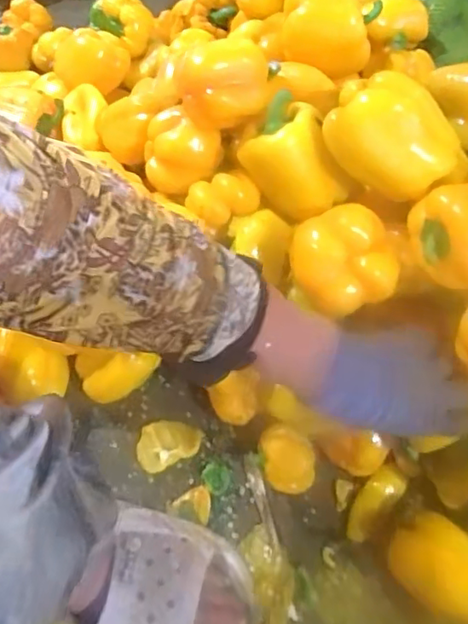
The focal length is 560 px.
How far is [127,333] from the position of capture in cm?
33.3

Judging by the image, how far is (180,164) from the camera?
51.6 cm

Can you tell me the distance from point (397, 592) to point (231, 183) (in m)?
0.378

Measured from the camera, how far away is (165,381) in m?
0.616

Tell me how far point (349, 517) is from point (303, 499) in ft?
0.147

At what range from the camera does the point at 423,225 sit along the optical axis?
416mm

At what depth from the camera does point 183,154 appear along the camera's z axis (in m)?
0.510

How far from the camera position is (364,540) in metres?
0.554

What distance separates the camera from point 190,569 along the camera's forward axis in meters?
0.515

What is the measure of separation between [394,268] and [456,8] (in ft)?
1.110

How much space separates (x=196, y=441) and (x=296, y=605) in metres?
0.158

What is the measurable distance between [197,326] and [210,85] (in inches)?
9.17

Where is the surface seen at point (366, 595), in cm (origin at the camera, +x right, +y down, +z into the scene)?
(11.6, 23.4, 53.8)

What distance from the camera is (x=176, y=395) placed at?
61.5 cm

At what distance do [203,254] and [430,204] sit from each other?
18.8 centimetres

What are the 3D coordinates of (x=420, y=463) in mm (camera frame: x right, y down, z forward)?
(163, 124, 512)

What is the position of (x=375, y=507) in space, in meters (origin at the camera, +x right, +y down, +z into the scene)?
(0.130, 0.168, 0.546)

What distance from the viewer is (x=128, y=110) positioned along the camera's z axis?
557mm
